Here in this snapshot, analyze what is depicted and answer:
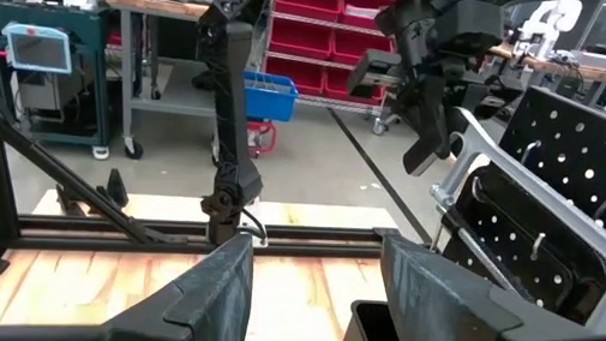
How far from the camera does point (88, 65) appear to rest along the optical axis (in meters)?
2.272

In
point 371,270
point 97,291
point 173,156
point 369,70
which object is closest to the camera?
point 369,70

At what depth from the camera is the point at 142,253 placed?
670mm

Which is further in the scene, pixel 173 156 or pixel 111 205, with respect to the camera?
pixel 173 156

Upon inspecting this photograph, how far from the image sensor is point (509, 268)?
0.332 meters

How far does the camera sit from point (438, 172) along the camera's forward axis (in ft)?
10.408

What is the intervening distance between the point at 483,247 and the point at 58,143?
2.717m

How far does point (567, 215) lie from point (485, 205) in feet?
0.255

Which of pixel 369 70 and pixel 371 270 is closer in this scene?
pixel 369 70

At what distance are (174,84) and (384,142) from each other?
1.894 metres

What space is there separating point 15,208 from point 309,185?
2.105 m

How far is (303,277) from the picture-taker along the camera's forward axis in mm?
701

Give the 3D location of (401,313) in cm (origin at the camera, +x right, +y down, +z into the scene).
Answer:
(2.3, 3.4, 9.1)

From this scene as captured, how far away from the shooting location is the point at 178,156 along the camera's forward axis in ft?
8.474

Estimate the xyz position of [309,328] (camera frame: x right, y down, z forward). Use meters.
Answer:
(0.009, 0.248, 0.602)

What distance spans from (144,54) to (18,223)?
2369 millimetres

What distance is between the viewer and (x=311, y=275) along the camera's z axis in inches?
28.01

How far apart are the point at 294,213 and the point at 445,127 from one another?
529 mm

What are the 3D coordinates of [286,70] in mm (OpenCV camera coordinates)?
(-164, -941, 3661)

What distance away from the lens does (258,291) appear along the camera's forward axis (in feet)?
2.130

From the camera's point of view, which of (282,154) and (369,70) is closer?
(369,70)

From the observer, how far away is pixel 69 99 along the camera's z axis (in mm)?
2362

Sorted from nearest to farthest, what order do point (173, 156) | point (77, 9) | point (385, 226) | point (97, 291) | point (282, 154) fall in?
point (97, 291) → point (385, 226) → point (77, 9) → point (173, 156) → point (282, 154)
